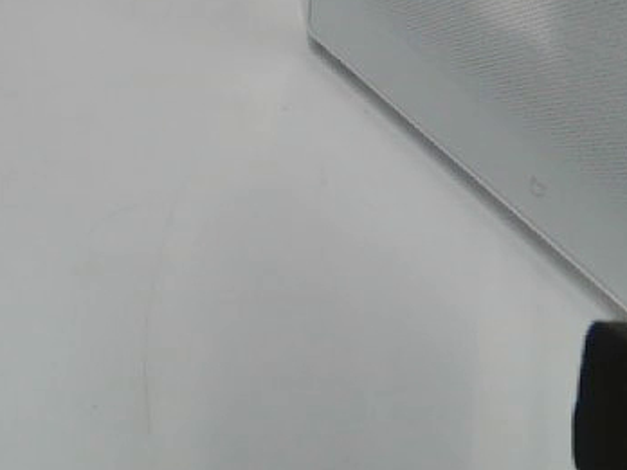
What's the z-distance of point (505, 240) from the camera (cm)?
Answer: 46.1cm
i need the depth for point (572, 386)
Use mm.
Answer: 413mm
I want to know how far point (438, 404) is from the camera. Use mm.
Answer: 403mm
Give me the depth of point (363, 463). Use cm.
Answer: 38.3cm
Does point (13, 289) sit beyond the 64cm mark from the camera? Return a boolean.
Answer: false
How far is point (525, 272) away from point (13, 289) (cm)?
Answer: 24.8cm
